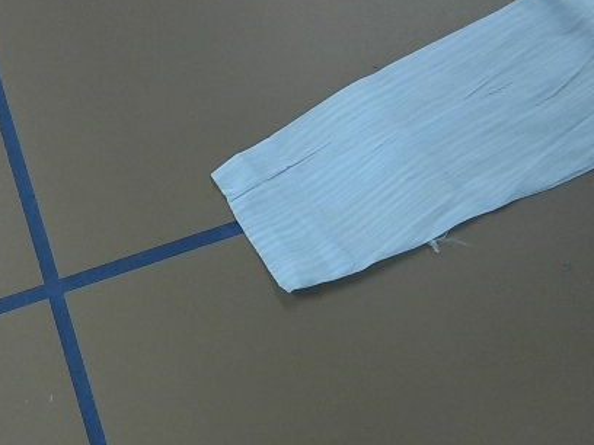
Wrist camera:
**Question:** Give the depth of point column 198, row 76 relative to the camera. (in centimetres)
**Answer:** 48.3 cm

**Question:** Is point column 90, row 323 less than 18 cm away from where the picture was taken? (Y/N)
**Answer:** N

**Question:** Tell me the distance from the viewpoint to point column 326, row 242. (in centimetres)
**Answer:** 45.3 cm

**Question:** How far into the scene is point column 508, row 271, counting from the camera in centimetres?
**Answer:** 45.8 cm

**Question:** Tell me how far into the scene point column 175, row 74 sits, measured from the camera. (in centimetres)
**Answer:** 48.2 cm

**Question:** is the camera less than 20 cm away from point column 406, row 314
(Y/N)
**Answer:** N

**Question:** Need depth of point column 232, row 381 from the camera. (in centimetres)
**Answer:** 42.4 cm

